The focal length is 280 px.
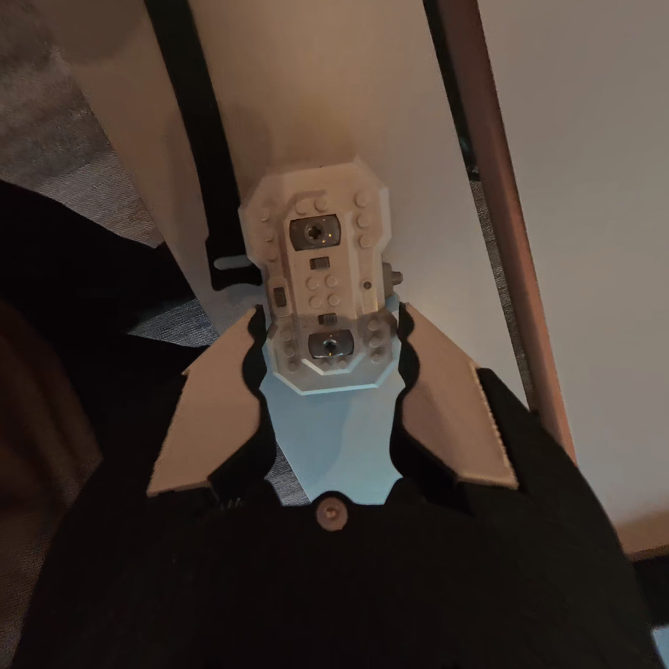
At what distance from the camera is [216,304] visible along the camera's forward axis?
162 mm

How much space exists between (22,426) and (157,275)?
39.9 cm

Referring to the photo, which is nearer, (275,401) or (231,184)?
(231,184)

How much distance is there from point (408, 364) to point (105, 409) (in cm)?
23.7

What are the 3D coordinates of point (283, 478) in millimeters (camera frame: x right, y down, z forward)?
(-202, 576, 1119)

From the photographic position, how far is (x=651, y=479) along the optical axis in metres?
0.186

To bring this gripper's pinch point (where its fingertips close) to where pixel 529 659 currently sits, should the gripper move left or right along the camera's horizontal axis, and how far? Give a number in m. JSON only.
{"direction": "right", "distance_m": 0.026}

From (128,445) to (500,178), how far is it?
0.607 feet

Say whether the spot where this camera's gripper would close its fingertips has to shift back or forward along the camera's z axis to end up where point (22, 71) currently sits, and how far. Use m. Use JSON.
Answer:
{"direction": "forward", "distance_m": 0.597}

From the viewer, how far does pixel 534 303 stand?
0.518 ft

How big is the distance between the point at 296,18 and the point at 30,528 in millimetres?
280

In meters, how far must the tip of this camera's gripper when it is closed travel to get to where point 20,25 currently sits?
1.258

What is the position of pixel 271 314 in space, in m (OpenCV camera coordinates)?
(-0.029, -0.009, 0.130)

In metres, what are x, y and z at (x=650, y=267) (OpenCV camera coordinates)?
(0.168, -0.036, 0.149)

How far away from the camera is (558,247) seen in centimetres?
14.8

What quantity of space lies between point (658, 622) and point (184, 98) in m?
0.403

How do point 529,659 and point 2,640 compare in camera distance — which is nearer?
point 529,659

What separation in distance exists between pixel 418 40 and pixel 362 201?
0.269 feet

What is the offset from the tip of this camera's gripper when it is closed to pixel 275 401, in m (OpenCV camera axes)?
(-0.037, 0.057, 0.026)

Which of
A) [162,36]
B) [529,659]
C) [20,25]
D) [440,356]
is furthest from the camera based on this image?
[20,25]

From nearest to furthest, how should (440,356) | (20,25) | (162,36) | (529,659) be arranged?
(529,659) < (440,356) < (162,36) < (20,25)

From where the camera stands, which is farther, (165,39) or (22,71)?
(22,71)

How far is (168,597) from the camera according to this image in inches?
1.64

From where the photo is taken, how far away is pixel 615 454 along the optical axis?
0.182 metres

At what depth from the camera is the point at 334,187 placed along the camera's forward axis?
115 mm

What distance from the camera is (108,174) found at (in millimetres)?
818

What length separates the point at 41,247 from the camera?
25.9cm
